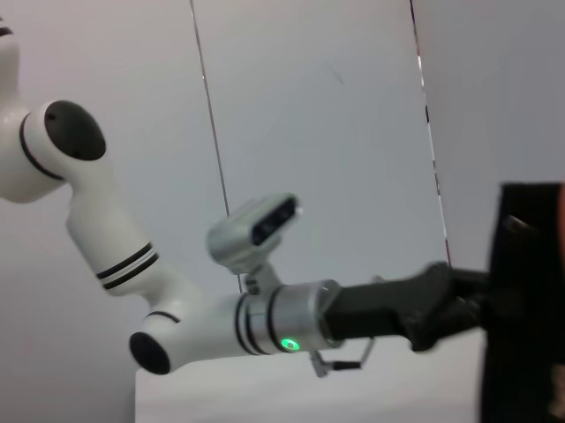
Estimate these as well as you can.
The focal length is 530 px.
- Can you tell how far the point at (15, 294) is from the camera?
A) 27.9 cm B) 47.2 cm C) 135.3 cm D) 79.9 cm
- D) 79.9 cm
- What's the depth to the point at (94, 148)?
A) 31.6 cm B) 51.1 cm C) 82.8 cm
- B) 51.1 cm
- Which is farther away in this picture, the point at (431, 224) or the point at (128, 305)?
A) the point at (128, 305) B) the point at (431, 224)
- B) the point at (431, 224)
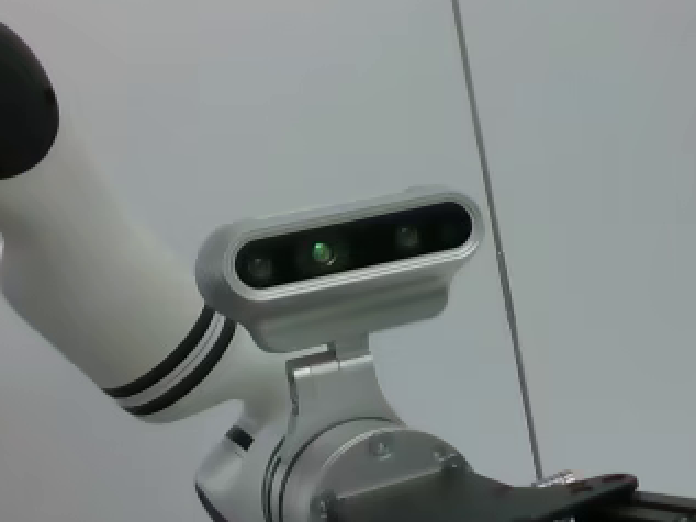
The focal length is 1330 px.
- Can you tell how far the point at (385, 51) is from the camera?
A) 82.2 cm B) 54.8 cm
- A) 82.2 cm
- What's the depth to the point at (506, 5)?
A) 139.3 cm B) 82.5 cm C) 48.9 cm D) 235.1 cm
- B) 82.5 cm
